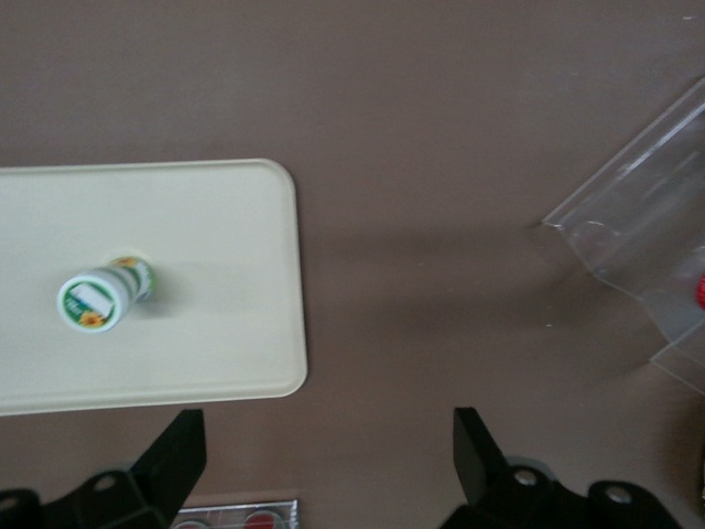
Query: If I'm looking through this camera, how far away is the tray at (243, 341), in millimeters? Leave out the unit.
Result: 481
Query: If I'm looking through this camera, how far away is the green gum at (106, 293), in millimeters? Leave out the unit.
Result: 375
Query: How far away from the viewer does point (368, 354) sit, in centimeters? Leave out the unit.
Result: 49.8
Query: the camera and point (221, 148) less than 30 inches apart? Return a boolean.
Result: true
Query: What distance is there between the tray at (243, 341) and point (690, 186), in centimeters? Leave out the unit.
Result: 53.4
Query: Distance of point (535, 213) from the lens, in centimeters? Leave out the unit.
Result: 47.0
